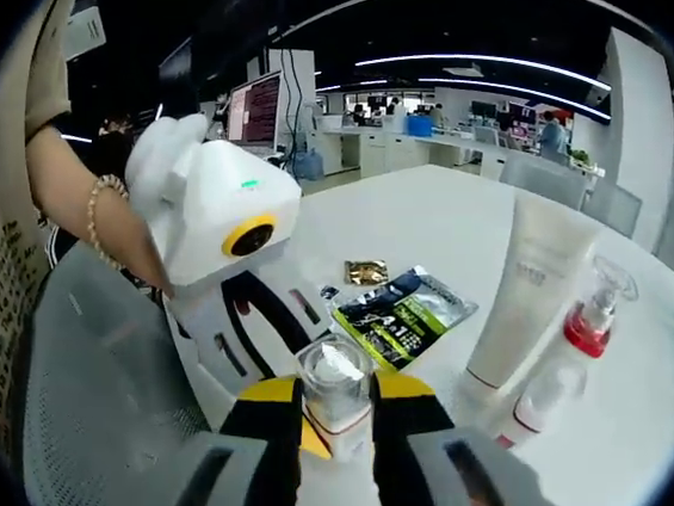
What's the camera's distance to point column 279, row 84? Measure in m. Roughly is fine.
Depth: 0.52 metres.

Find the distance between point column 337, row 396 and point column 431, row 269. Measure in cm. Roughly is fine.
They're about 31 centimetres apart.

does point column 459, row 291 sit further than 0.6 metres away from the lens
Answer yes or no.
no

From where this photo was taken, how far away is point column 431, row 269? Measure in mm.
Roughly 371 millimetres.

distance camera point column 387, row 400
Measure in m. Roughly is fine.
0.08 metres.

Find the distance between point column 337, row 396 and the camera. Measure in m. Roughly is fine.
About 0.10 metres from the camera.

